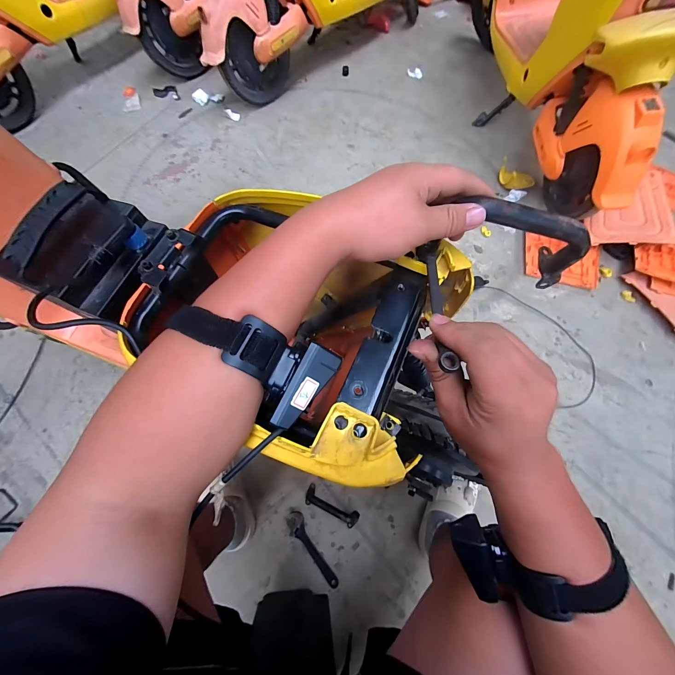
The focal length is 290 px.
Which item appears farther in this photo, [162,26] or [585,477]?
[162,26]

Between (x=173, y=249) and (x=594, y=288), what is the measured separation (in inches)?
51.27

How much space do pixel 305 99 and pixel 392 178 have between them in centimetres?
170.7

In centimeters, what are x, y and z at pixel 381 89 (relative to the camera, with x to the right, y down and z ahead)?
(23.3, -130.4, 153.6)

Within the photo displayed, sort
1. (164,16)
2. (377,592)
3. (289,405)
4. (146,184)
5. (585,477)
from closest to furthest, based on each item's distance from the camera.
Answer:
(289,405)
(377,592)
(585,477)
(146,184)
(164,16)

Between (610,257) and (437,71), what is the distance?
1280mm

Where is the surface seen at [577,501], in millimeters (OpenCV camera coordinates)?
(188, 128, 229)

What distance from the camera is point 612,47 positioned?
2.480 ft

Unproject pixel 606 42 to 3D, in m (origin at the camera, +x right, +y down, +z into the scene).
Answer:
(0.698, -0.766, 0.760)

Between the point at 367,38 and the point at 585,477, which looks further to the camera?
the point at 367,38

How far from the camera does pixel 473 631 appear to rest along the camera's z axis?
29.3 cm

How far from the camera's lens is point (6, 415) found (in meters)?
0.862

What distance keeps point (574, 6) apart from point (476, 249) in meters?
0.758

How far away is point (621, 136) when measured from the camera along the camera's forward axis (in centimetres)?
83.1

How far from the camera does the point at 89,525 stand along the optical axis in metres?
0.157

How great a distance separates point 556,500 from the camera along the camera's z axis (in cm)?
21.7

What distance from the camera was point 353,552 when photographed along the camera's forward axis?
74.4 cm

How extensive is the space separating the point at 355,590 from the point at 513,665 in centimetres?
55.2

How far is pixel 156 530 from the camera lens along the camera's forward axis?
7.10 inches

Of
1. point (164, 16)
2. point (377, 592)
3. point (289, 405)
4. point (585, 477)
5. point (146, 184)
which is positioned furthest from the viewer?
point (164, 16)

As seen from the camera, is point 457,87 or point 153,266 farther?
point 457,87

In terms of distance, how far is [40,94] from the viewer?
160.3cm

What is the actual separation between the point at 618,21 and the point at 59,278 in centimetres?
134.8
